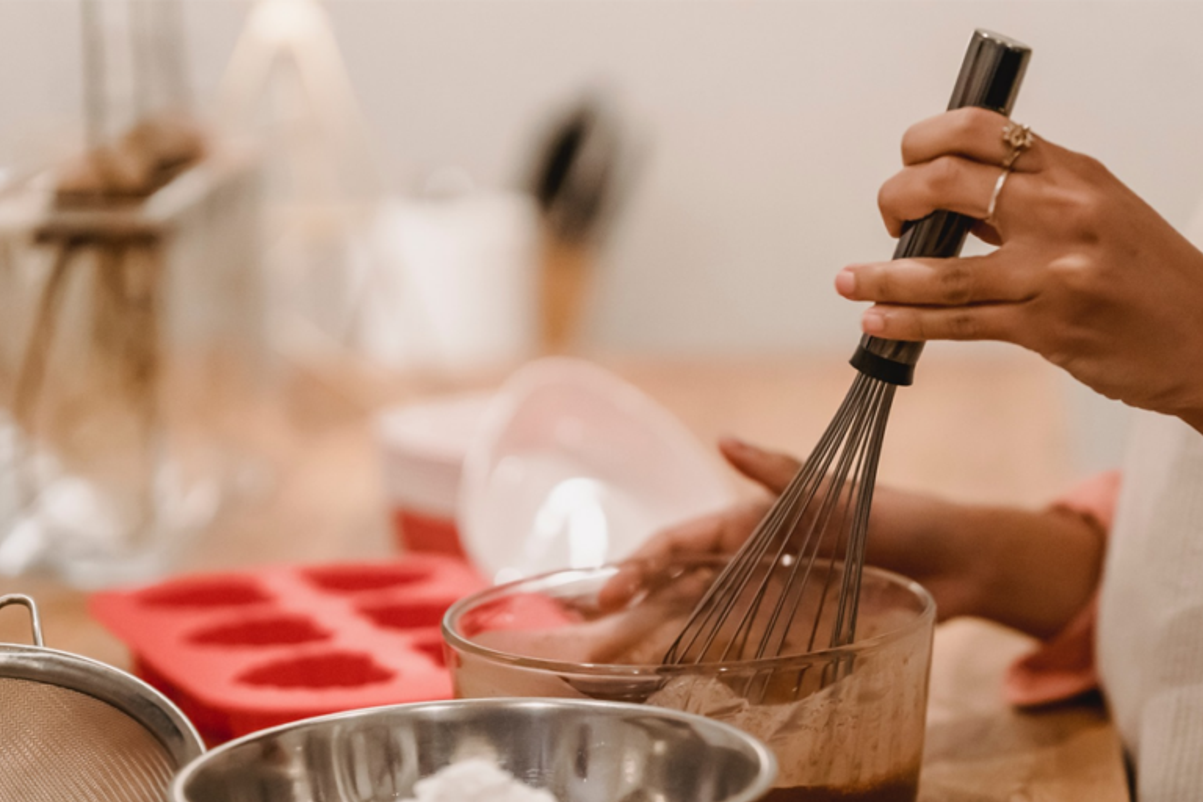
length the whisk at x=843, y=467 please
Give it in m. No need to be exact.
I'd put the whisk at x=843, y=467 at 0.27 m.
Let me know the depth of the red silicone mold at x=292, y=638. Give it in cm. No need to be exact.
It's about 115 cm away.
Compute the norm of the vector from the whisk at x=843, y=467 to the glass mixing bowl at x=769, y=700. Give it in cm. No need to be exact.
About 11 cm apart.
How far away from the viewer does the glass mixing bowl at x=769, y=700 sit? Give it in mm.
The depth is 841 mm.
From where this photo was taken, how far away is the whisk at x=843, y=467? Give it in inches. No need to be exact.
Maybe 35 in.
